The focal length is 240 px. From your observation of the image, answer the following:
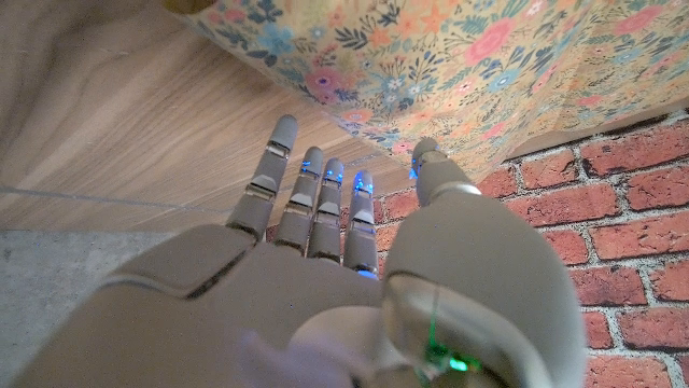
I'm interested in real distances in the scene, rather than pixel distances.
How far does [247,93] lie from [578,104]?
35.1cm

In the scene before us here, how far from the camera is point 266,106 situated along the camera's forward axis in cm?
21.2

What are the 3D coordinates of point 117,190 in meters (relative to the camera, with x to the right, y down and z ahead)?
(-0.312, -0.015, 0.324)

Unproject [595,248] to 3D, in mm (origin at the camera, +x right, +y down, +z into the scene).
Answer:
(443, 76, 429)

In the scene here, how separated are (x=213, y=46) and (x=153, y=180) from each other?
0.25 m

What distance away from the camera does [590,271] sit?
429 mm

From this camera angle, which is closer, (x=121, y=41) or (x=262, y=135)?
(x=121, y=41)

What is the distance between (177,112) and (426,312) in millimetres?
239

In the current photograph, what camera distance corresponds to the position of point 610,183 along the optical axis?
430 millimetres

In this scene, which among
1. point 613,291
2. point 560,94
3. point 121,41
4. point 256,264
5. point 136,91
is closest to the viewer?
point 256,264

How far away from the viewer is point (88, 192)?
0.32 meters

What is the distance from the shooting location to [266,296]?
64 millimetres

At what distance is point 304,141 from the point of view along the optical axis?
285 millimetres

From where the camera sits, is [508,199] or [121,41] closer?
[121,41]

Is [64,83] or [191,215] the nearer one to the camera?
[64,83]

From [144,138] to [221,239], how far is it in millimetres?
230

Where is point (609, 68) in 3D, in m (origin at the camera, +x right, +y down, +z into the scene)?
(0.234, -0.111, 0.214)

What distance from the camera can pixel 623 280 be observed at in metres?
0.41

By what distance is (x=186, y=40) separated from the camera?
144 mm

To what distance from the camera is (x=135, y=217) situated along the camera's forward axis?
450 millimetres

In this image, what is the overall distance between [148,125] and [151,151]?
0.165 feet

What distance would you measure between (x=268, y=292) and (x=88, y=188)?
15.57 inches

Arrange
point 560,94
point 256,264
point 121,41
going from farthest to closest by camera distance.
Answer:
point 560,94
point 121,41
point 256,264
